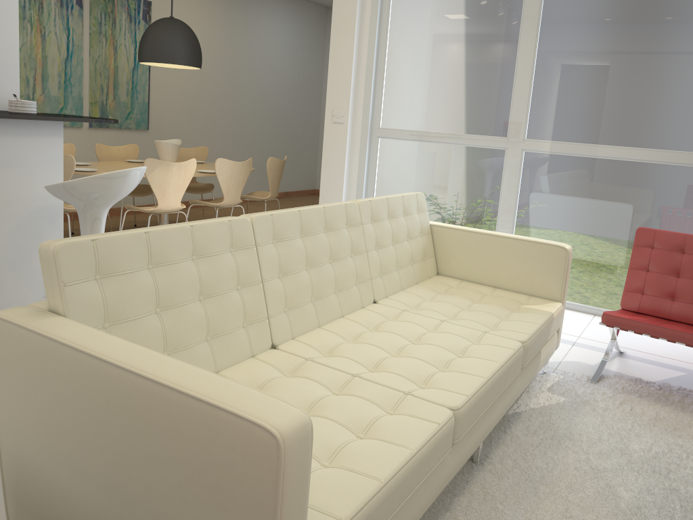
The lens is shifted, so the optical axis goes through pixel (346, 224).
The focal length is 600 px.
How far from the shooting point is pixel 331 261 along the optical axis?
8.67ft

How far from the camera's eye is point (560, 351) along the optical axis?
12.2ft

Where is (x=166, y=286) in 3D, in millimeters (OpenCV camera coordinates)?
(-553, 191, 1842)

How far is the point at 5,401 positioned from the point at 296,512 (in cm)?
89

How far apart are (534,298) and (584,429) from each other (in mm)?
748

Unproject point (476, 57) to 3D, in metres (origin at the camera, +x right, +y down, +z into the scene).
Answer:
(1.05, -1.35, 4.84)

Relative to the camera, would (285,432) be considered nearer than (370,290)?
Yes

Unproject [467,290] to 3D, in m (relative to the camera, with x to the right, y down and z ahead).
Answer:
(0.66, 0.36, 3.25)

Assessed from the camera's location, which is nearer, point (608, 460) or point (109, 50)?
point (608, 460)

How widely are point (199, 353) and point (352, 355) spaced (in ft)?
1.92

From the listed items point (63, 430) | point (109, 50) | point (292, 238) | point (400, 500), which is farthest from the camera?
point (109, 50)

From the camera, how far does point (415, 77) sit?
202 inches

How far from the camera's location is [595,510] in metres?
2.12

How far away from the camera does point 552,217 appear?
4662mm

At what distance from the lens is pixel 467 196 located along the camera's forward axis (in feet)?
16.4

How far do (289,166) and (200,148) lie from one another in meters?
3.02

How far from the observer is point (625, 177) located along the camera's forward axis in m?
4.36

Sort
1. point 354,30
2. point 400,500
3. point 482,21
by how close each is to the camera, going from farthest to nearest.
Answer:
point 354,30 > point 482,21 > point 400,500

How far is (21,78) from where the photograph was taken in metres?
5.91

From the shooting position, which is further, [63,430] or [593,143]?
[593,143]

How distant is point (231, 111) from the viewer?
8531 mm

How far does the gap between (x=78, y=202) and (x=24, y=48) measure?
13.3 feet

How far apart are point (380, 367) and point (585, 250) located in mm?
2956
